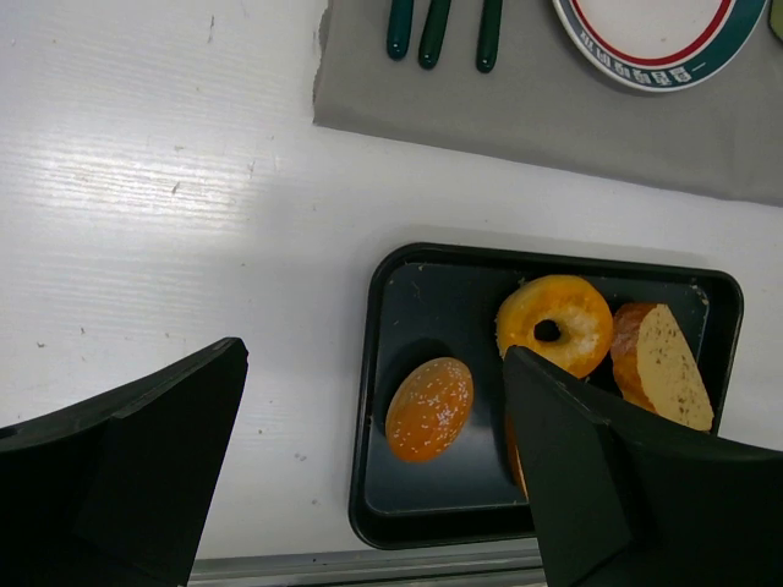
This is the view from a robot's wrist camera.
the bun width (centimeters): 5.5
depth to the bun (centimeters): 34.0
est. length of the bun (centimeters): 8.4
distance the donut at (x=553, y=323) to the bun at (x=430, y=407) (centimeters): 12.2
